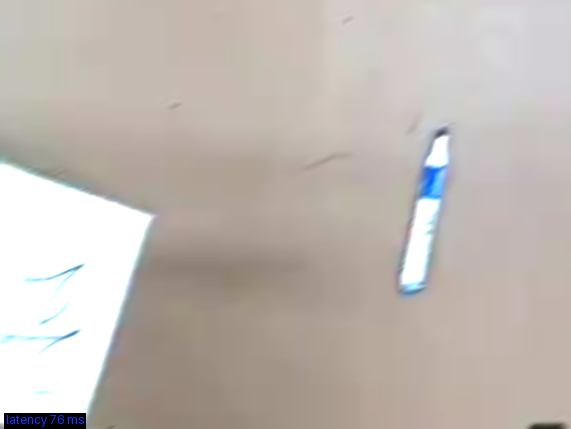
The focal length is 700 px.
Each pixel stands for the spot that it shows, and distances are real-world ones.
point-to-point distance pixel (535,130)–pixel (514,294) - 13.7 centimeters
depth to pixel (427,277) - 57.4 centimeters
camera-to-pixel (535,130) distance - 54.3 centimeters
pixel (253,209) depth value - 58.2 centimeters
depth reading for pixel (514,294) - 56.8 centimeters
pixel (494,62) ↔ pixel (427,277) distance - 18.3 centimeters
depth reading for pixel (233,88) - 56.7 centimeters
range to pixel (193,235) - 59.2 centimeters
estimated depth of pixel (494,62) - 53.8 centimeters
